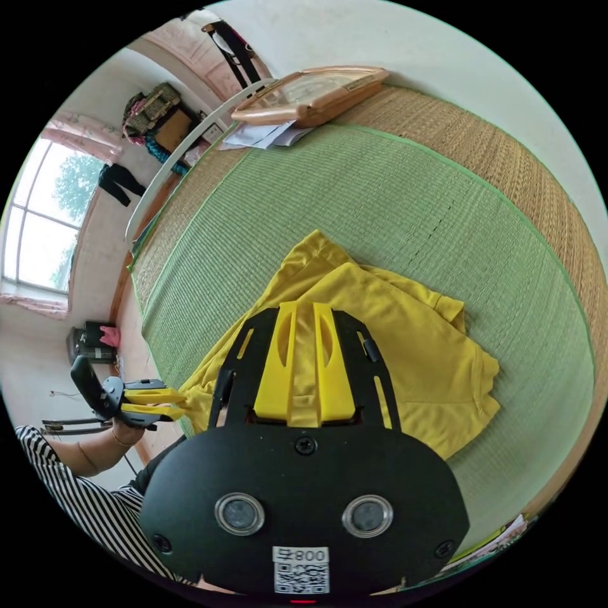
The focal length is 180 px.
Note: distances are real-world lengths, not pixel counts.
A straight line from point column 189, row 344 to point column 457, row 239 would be 20 inches long.
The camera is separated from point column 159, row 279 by 17 inches.
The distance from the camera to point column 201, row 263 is 14 inches.
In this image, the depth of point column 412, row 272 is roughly 8 inches.
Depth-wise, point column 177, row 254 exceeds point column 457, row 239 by 9 inches.
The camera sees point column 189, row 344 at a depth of 13 inches.
